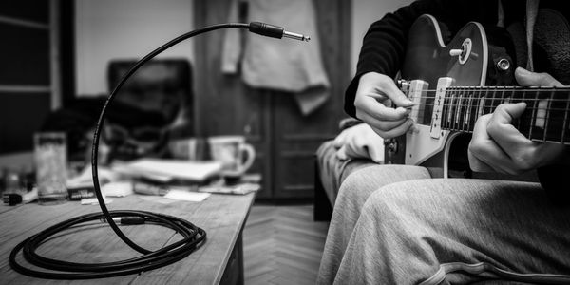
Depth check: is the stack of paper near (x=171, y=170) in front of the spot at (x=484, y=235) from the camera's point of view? Nope.
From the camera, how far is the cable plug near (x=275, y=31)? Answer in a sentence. The depth at the cable plug near (x=275, y=31) is 26.5 inches.
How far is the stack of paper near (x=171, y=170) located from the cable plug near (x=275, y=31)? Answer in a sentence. The Euclidean distance from the stack of paper near (x=171, y=170) to the cable plug near (x=275, y=31) measures 27.9 inches.
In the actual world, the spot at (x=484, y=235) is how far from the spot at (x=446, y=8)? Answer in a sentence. The actual distance between the spot at (x=484, y=235) and the spot at (x=446, y=8) is close to 18.0 inches.
